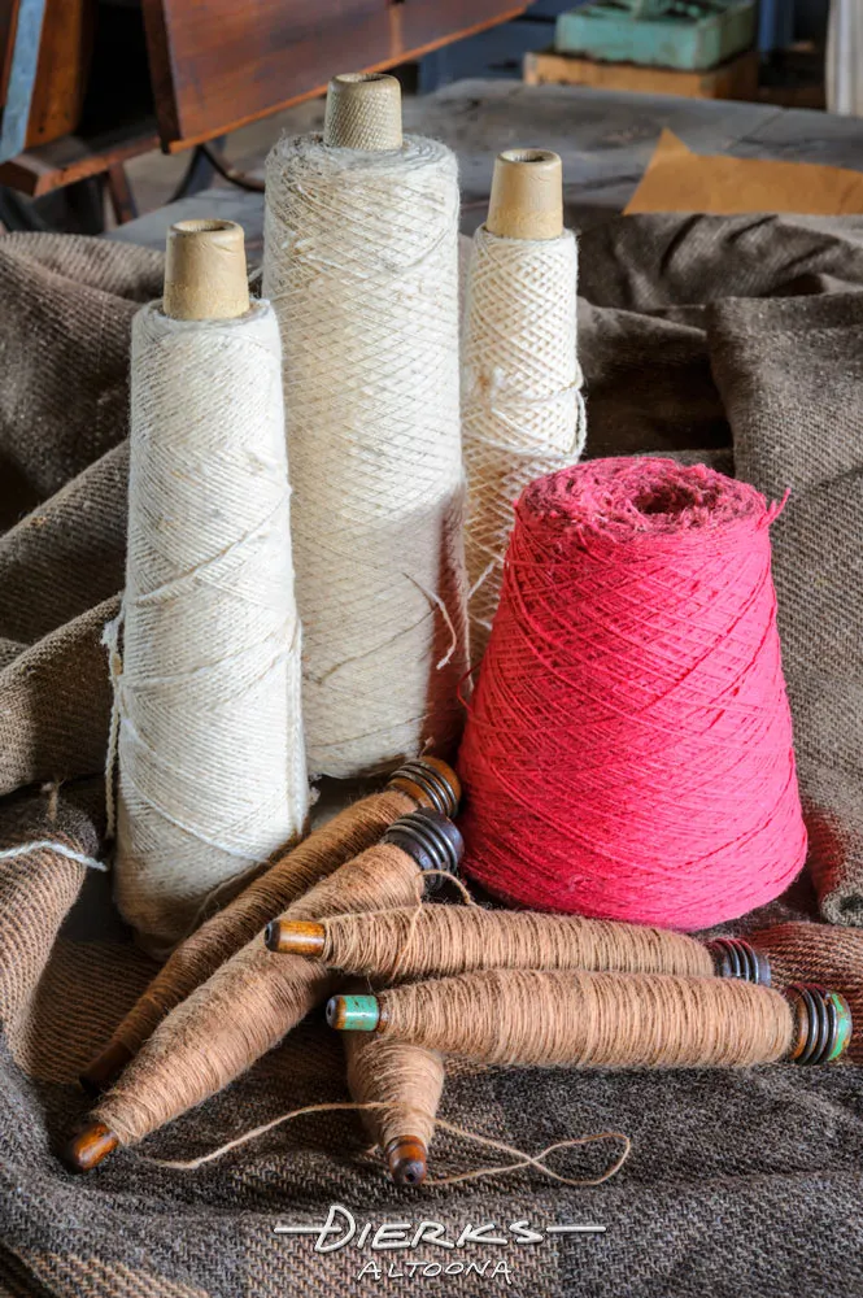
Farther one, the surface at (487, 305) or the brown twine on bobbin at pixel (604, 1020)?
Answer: The surface at (487, 305)
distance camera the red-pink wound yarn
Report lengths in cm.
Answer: About 81.6 cm
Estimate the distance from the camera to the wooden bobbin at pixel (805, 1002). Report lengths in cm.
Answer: About 81.8 cm
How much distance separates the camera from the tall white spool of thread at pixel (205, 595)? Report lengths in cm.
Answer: About 81.2 cm
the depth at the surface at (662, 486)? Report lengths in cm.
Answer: About 85.8 cm
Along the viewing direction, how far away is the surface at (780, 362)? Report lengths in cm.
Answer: About 106.6 cm
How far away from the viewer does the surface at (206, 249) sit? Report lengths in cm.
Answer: About 77.2 cm
